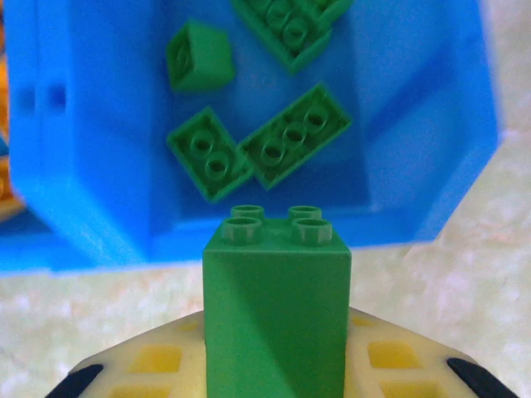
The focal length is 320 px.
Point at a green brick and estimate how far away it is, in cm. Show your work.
Position in the image: (202, 144)
Opposite edges: (185, 121), (233, 189)
Apparent span = √((233 - 185)² + (189 - 121)²) = 83 px
True span ≈ 5.0 cm
Distance from the camera = focal length × true span / apparent span = 320 × 5.0 / 83 = 19.3 cm
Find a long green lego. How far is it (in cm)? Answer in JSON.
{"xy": [286, 26], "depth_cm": 19.9}
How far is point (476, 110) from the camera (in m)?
0.10
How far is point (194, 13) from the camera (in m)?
0.23
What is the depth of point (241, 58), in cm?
22.1
